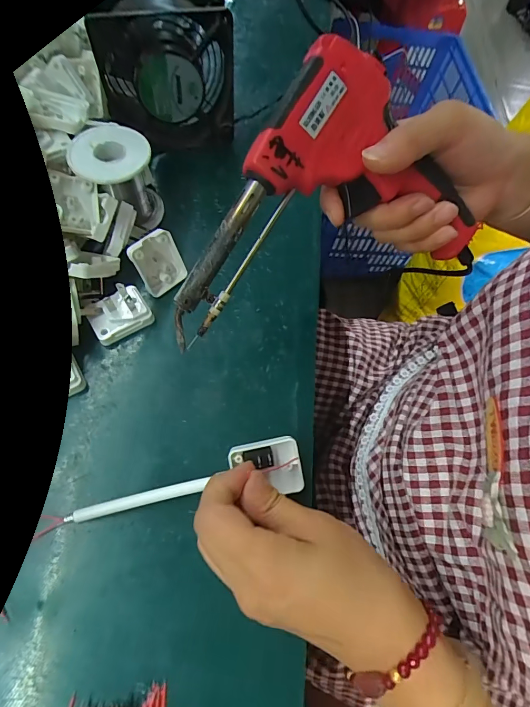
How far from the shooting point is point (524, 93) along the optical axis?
1.79 metres

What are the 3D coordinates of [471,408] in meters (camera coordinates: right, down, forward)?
(0.139, 0.037, 0.251)

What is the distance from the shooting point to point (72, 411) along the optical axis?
0.28 meters

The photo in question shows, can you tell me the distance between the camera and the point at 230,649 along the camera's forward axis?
0.22m

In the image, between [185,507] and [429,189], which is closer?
[429,189]

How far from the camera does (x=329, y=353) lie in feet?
1.37

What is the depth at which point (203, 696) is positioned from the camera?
21.4 centimetres

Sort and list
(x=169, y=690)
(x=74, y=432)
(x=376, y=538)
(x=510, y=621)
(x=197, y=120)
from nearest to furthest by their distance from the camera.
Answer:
(x=510, y=621), (x=169, y=690), (x=74, y=432), (x=376, y=538), (x=197, y=120)

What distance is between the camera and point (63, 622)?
0.741ft

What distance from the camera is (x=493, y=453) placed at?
18.7 centimetres

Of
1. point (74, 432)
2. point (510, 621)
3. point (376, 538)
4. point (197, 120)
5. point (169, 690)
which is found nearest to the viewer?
point (510, 621)

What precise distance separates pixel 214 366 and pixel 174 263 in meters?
0.10

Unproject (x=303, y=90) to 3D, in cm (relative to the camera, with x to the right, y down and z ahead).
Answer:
(2.0, -13.8, 19.5)

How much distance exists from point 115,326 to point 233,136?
24.6cm

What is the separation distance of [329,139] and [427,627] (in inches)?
10.24

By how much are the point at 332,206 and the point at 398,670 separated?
0.25m

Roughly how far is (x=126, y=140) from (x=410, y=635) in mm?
387

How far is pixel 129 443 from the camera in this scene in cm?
27.2

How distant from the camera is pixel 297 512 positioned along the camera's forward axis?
0.21m

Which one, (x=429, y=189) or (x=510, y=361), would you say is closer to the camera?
(x=510, y=361)

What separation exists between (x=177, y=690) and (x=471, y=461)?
22.4 centimetres

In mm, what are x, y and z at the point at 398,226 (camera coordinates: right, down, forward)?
(87, -82, 241)

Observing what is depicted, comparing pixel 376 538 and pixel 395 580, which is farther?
pixel 376 538
